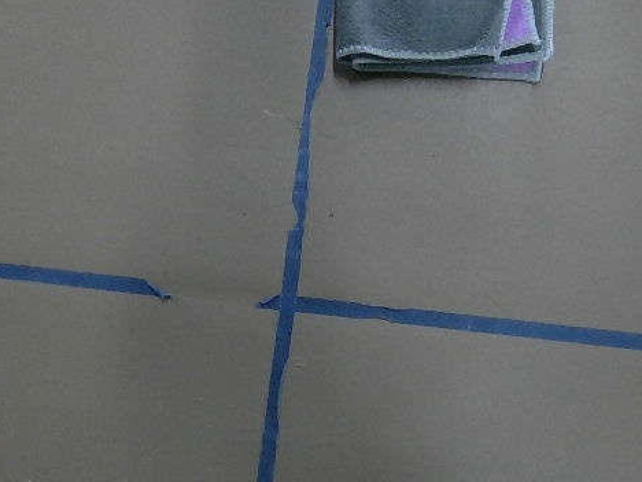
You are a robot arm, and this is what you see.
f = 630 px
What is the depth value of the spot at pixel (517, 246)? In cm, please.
38.6 cm
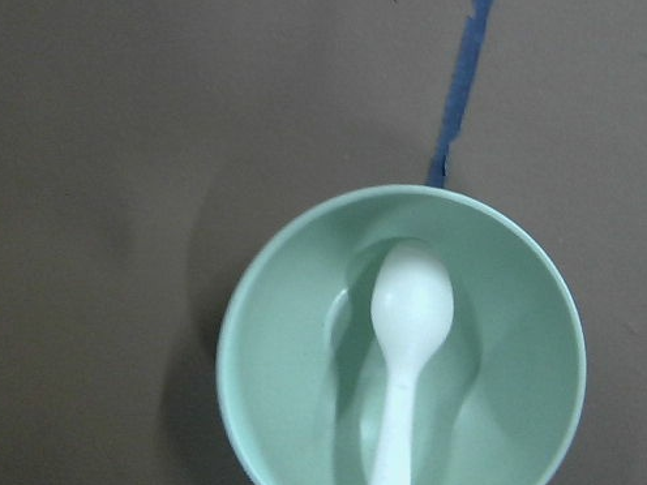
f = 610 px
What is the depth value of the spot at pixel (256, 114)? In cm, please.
26.5 cm
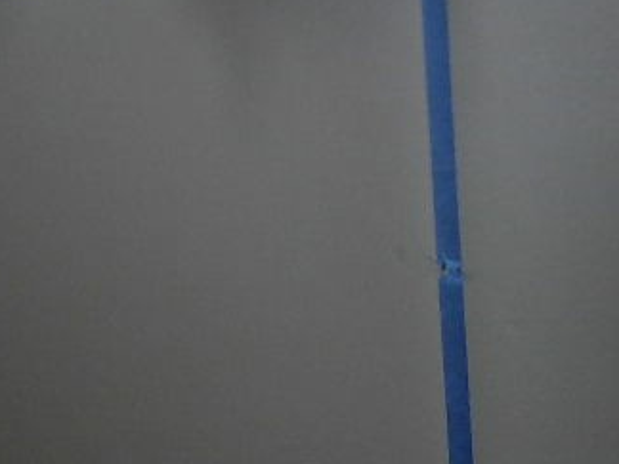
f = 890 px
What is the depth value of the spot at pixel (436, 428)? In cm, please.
37.1 cm
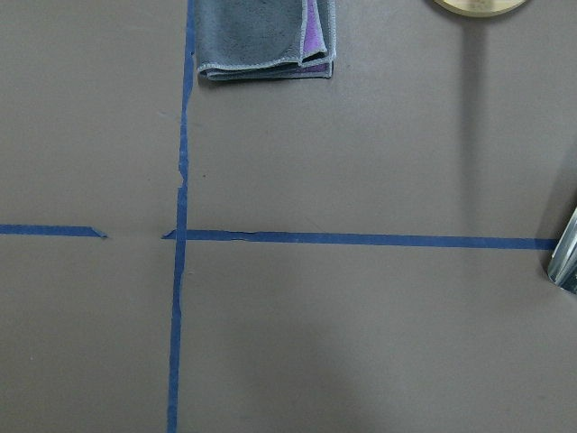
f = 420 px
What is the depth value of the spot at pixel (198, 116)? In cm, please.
41.0 cm
